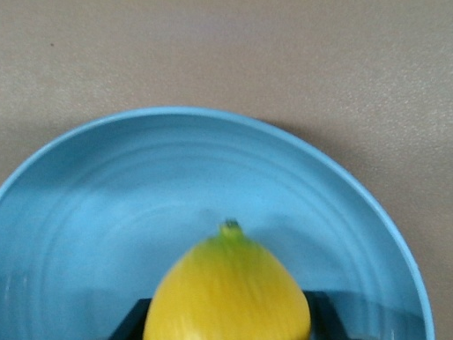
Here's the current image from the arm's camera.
What's the move from fingertips to the blue plate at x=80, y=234, per gripper axis in cm? Tell me briefly. Answer: That's 7.0 centimetres left, 3.7 centimetres up and 0.4 centimetres back.
Is the lemon within a radius of 3 centimetres around the gripper fingertips? Answer: nope
